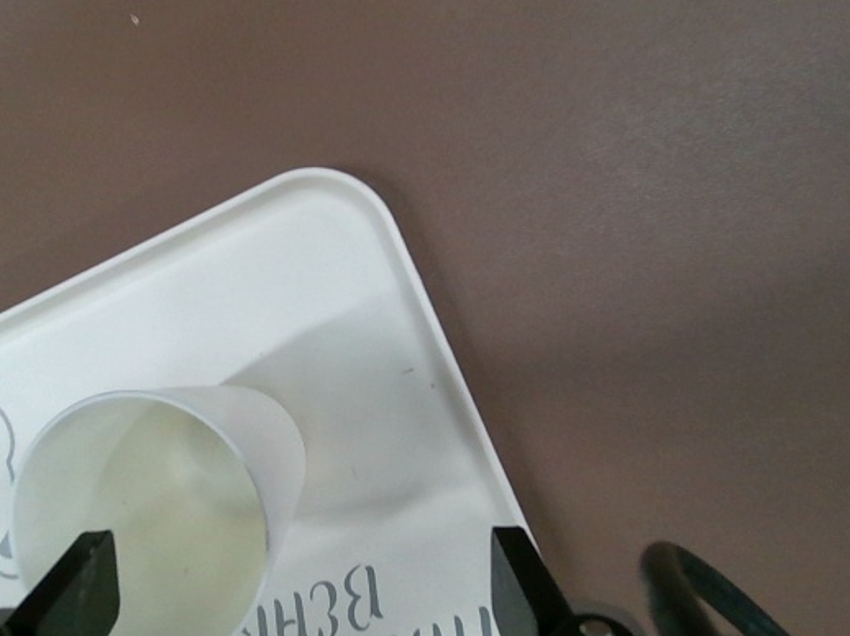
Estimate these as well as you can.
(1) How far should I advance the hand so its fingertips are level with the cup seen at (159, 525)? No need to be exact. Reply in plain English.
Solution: 6 centimetres forward.
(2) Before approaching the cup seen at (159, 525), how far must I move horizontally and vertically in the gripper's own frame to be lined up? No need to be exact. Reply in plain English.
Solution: Go 6 centimetres left and 3 centimetres down.
